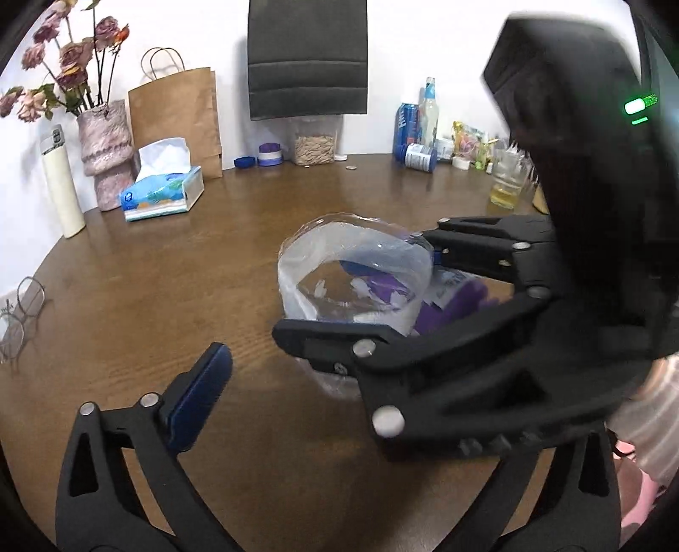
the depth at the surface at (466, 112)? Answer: Roughly 28.6 in
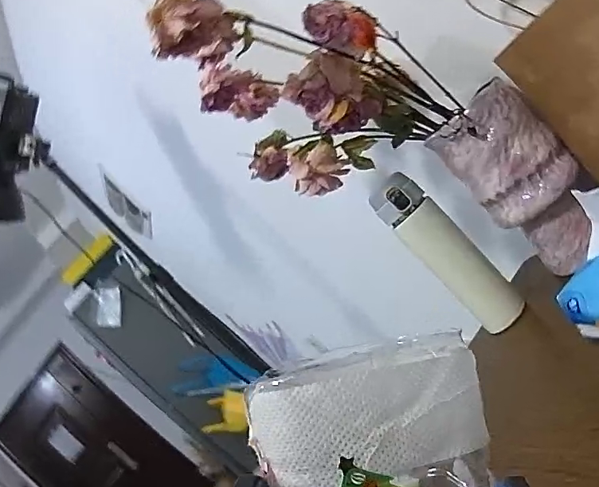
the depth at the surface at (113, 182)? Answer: Roughly 80.1 in
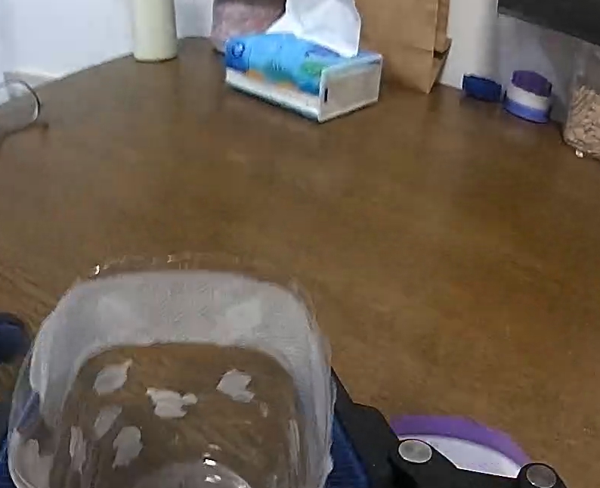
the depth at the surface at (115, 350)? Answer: Roughly 4.2 in
